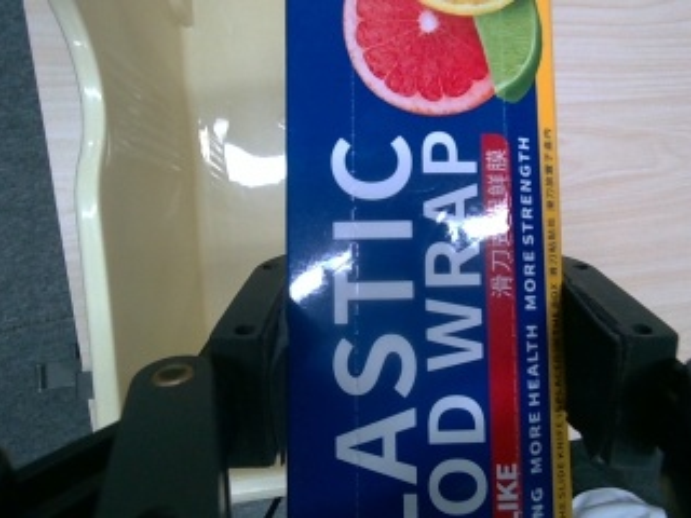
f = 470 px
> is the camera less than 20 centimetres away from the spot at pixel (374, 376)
yes
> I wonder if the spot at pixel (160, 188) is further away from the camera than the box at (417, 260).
yes
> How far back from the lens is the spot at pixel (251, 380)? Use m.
0.073
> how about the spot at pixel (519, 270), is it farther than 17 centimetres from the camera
no
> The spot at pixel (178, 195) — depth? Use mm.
320
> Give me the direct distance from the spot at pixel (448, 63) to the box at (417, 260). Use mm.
38
